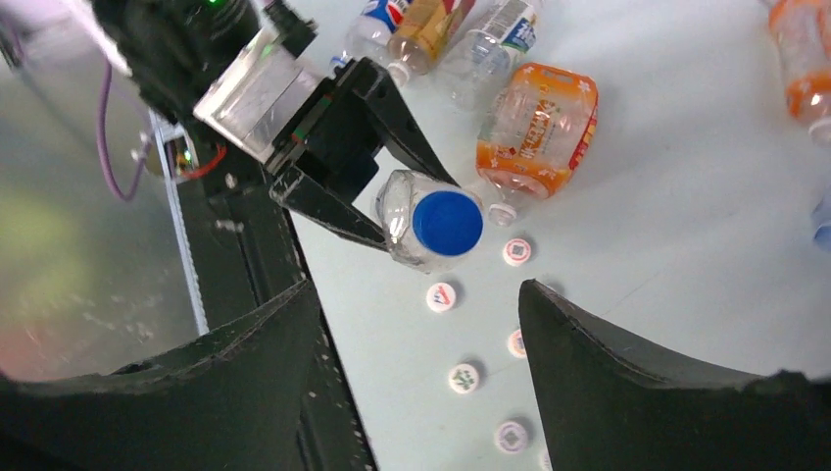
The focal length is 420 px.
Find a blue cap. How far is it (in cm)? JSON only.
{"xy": [448, 223], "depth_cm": 18.9}
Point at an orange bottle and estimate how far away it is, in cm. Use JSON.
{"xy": [541, 122], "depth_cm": 47.8}
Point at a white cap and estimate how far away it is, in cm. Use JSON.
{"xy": [512, 434], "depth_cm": 40.4}
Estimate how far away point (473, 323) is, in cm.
45.0
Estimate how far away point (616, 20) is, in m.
0.581
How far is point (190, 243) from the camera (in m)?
0.497
